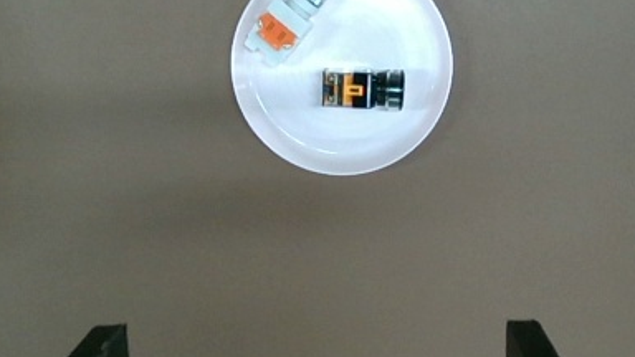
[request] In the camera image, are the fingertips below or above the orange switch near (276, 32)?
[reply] Below
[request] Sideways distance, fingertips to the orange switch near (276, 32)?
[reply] Left 5.2 cm
